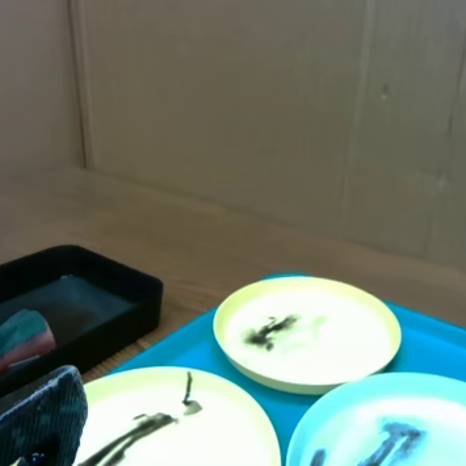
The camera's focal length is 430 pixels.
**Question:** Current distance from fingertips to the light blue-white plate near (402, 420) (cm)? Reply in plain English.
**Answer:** I estimate 27.4 centimetres.

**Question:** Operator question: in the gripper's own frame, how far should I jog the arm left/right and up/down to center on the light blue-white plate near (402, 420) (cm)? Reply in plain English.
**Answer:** Move 8.9 centimetres right and 19.7 centimetres down.

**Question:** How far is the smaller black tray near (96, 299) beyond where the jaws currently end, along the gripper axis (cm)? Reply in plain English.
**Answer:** 33.5 centimetres along the approach axis.

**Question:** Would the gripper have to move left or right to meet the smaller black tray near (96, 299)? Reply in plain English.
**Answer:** For the smaller black tray near (96, 299), it's left.

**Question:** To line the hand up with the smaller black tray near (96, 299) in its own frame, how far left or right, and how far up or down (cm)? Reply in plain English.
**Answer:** It's 21.9 centimetres left and 19.7 centimetres down.

